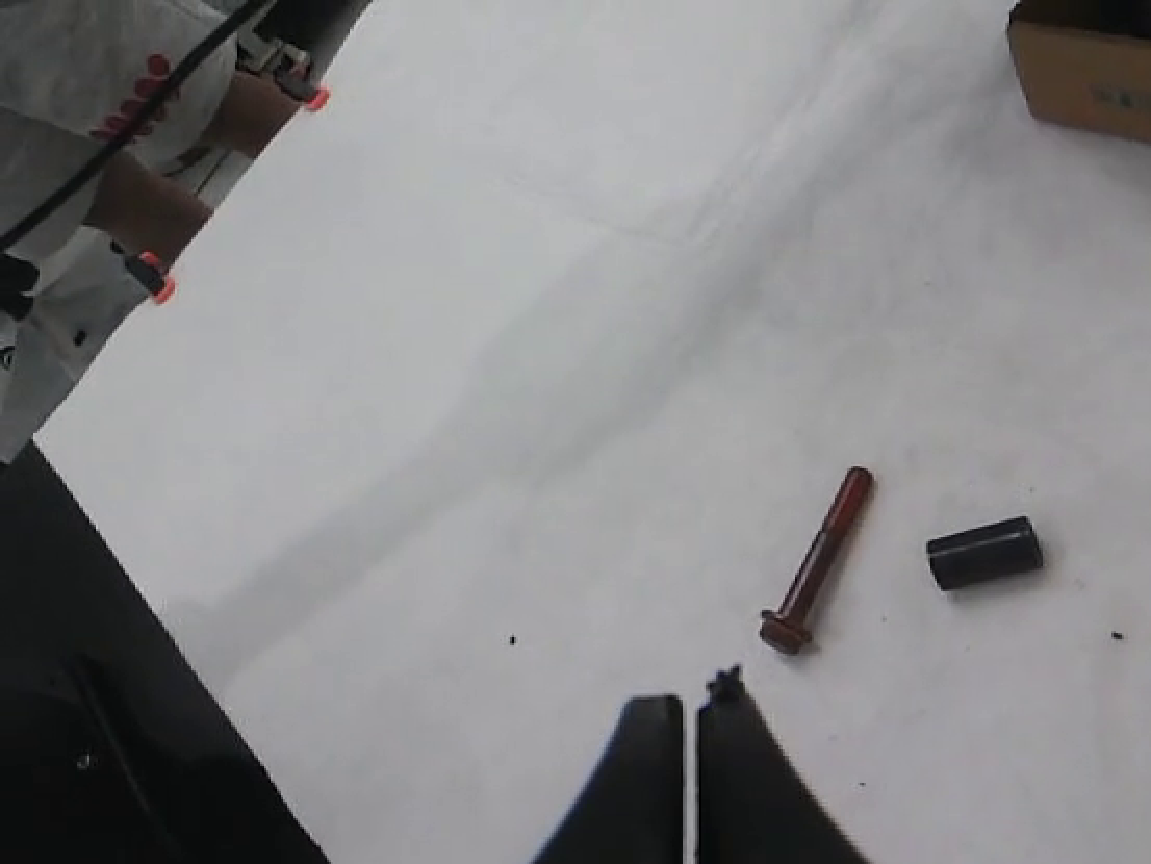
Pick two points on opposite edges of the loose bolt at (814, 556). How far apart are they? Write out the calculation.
Actual size ≈ 7.5 cm
Edge pixels: (776, 650), (851, 467)
Apparent size = √((851 − 776)² + (650 − 467)²) = 198 px
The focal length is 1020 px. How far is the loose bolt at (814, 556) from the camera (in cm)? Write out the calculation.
Depth = focal length × actual size ÷ apparent size = 1020 × 7.5 ÷ 198 = 38.6 cm
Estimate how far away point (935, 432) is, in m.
0.39
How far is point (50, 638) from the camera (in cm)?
61.4
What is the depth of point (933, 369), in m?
0.40
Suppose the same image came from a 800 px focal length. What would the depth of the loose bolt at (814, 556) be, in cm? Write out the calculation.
Depth = focal length × actual size ÷ apparent size = 800 × 7.5 ÷ 198 = 30.3 cm
